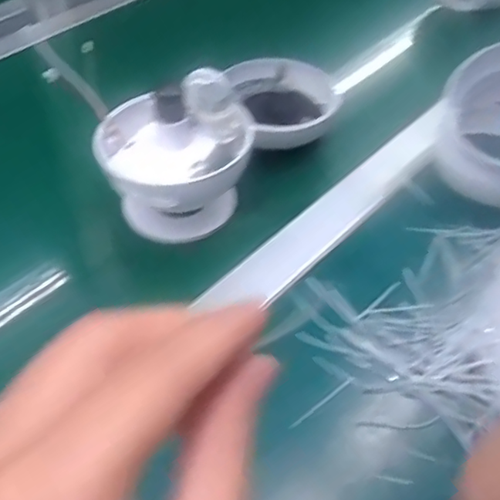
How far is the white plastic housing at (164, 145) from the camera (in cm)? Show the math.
Edge pixels: (112, 185), (252, 117)
Actual size ≈ 12.5 cm
Size in pixels = √((252 - 112)² + (185 - 117)²) = 156 px
Focal length ≈ 560 px
Distance = focal length × actual size / size in pixels = 560 × 12.5 / 156 = 44.9 cm
